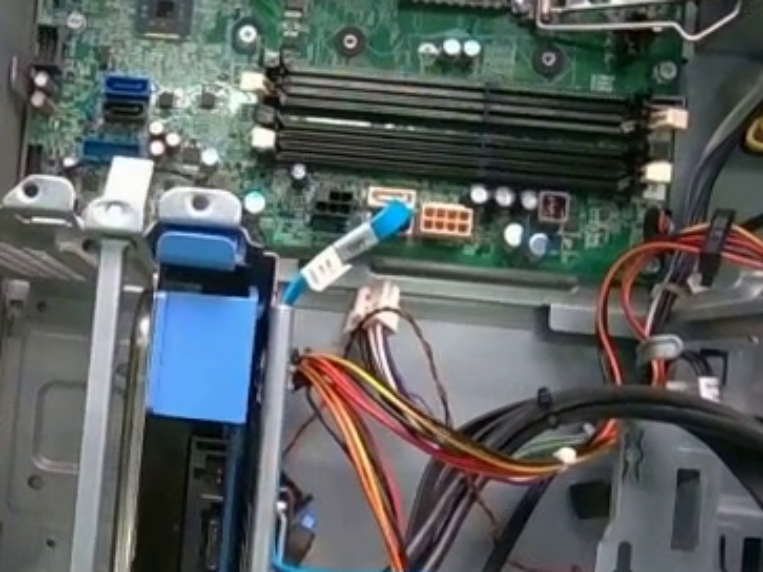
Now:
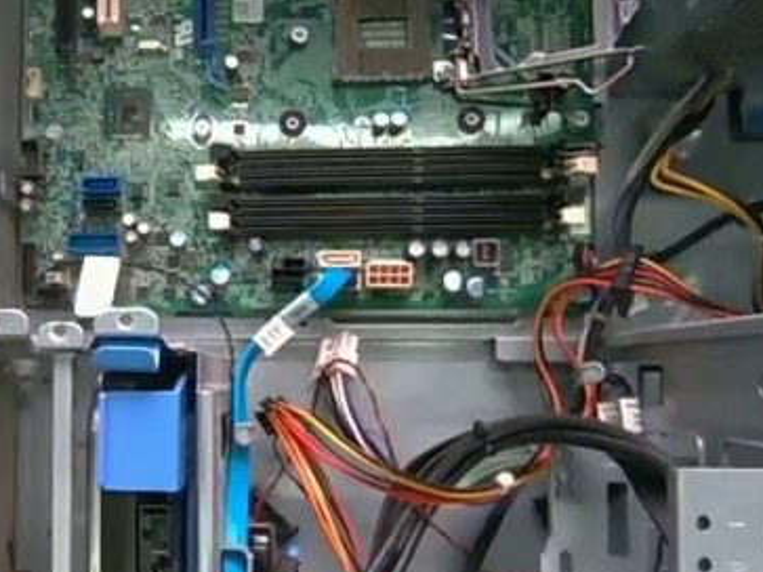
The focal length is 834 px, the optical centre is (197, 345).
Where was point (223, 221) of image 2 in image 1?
[268, 140]
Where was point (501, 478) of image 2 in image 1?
[562, 454]
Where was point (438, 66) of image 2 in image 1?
out of view
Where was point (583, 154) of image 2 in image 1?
[672, 107]
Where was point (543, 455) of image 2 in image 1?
[604, 434]
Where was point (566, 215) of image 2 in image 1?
[650, 172]
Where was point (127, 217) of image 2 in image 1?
[154, 126]
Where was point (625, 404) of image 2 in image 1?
[704, 384]
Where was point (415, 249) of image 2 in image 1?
[477, 194]
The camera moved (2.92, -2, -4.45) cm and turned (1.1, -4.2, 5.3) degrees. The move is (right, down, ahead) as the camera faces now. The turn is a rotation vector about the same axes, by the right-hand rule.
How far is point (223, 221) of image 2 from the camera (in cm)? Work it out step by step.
Same point in image 1: (268, 140)
Lens distortion: small
With the camera's turn undone = (268, 140) rotated by (-1.1, 4.2, -5.3) degrees = (311, 147)
Parallax in x = 311 − 223 = 88 px
Pixels from centre = 311 − 197 = 114 px
Depth = (focal length × move right − pixels from centre × move ahead) ÷ parallax = (834 × 2.92 − 114 × (-4.45)) ÷ 88 = (2435.28 − (-507.3)) ÷ 88 = 2942.58 ÷ 88 = 33.4 cm
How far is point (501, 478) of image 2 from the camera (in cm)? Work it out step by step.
Same point in image 1: (562, 454)
Lens distortion: small
With the camera's turn undone = (562, 454) rotated by (-1.1, 4.2, -5.3) degrees = (648, 436)
Parallax in x = 648 − 501 = 147 px
Pixels from centre = 648 − 197 = 451 px
Depth = (focal length × move right − pixels from centre × move ahead) ÷ parallax = (834 × 2.92 − 451 × (-4.45)) ÷ 147 = (2435.28 − (-2006.95)) ÷ 147 = 4442.23 ÷ 147 = 30.2 cm
